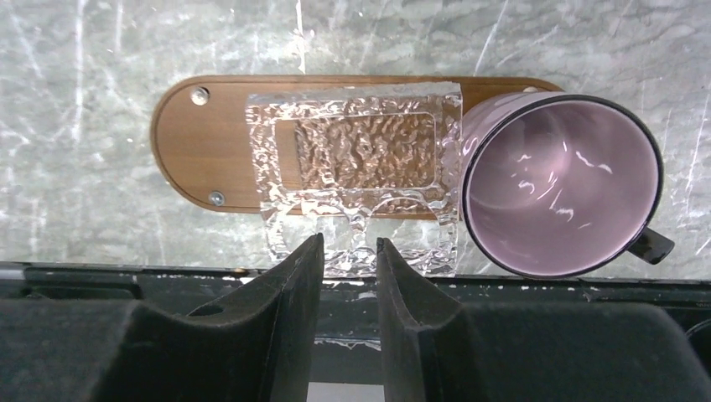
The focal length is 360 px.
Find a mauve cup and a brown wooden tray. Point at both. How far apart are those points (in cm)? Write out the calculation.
Mauve cup: at (561, 188), depth: about 23.6 cm
Brown wooden tray: at (199, 133), depth: about 26.2 cm
Difference in the image plane: about 25.1 cm
Depth difference = 26.2 - 23.6 = 2.6 cm
Straight-line distance = sqrt(difference in the image plane^2 + depth difference^2) = sqrt(25.1^2 + 2.6^2) = 25.2 cm
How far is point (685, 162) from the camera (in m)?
0.266
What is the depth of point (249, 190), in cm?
27.5
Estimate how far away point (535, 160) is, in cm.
24.3
